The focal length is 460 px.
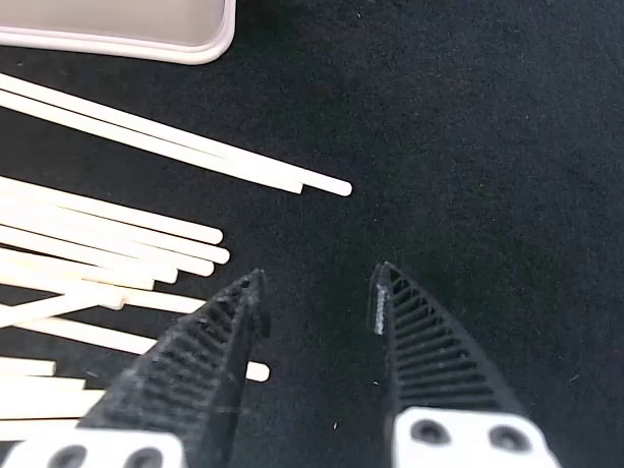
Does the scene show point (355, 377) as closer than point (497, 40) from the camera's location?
Yes

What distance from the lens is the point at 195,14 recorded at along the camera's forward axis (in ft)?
0.566

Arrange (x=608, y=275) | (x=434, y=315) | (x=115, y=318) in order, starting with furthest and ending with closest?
(x=608, y=275), (x=115, y=318), (x=434, y=315)

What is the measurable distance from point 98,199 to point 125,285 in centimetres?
3.4

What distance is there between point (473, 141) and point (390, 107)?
3.9 cm

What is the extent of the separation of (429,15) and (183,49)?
0.111 meters

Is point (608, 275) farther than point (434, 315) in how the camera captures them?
Yes

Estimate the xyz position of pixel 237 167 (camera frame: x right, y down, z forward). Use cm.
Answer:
(-2.9, -2.6, 18.2)

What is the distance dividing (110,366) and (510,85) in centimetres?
20.1

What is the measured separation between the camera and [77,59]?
0.182m

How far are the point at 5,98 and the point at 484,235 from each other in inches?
7.72

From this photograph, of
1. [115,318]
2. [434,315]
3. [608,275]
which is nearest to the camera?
[434,315]

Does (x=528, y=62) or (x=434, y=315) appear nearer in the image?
(x=434, y=315)

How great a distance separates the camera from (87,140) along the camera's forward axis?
6.91 inches

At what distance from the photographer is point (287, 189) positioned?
0.602ft

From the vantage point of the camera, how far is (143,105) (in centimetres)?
18.2

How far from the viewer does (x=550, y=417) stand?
0.181 metres

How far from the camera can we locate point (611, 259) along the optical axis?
0.199m

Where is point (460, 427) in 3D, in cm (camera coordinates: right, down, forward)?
(2.6, 3.4, 8.3)

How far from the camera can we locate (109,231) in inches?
6.65

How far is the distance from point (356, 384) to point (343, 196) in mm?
72

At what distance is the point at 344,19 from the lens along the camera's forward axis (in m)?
0.204

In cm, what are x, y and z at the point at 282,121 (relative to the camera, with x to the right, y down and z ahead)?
(-1.2, -4.6, 19.0)
